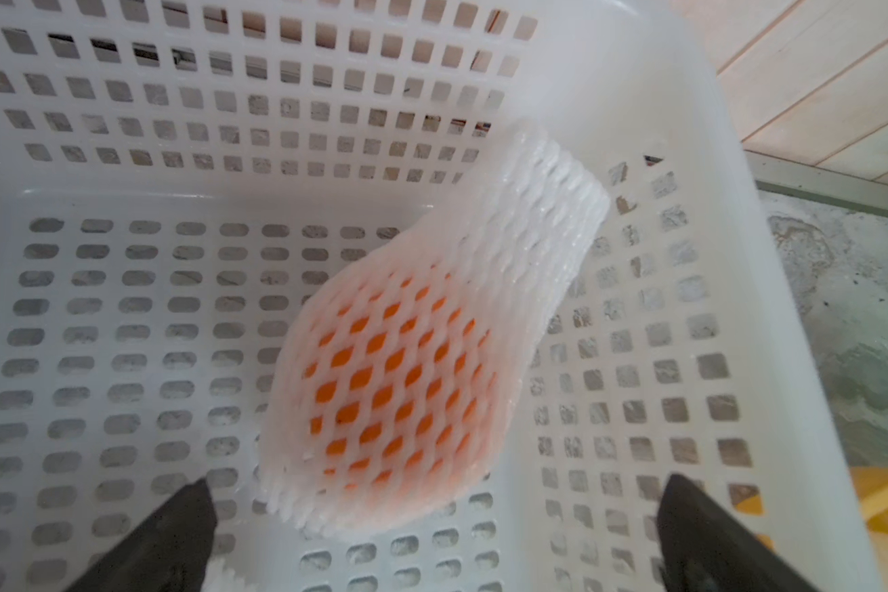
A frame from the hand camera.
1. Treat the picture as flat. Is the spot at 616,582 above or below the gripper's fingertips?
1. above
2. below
2
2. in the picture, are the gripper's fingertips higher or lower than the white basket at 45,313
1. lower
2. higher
1
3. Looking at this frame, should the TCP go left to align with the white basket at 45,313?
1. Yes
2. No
1
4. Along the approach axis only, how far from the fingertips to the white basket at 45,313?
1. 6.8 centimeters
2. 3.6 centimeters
1
